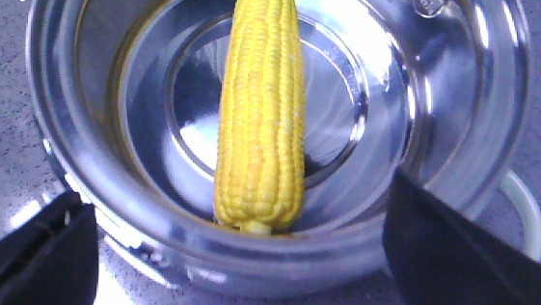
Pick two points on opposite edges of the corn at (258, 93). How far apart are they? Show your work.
True size ≈ 4.5 cm
Endpoints: (222, 93), (304, 95)
Apparent size = √((304 - 222)² + (95 - 93)²) = 82 px
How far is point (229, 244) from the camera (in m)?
0.194
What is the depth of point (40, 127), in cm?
20.3
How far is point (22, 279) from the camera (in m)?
0.081
